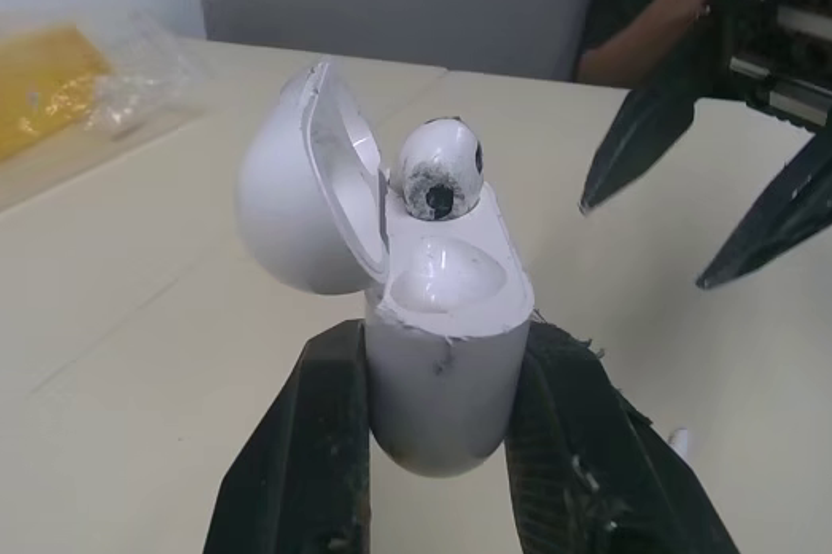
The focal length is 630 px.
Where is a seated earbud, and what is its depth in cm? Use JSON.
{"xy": [439, 167], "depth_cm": 8.4}
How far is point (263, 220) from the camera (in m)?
0.07
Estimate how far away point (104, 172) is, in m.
0.46
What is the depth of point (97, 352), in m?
0.28
